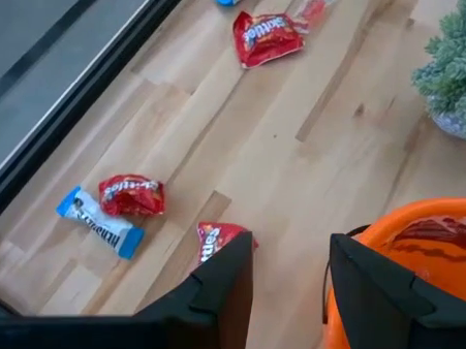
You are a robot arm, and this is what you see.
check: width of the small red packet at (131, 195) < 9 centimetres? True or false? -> true
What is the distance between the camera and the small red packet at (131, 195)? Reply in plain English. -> I'd estimate 32.7 centimetres.
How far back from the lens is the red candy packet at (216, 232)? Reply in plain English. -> It's 32.3 centimetres away.
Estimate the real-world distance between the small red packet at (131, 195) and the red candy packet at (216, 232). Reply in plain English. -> They're about 9.1 centimetres apart.
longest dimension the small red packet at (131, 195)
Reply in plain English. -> 6.4 centimetres, roughly.
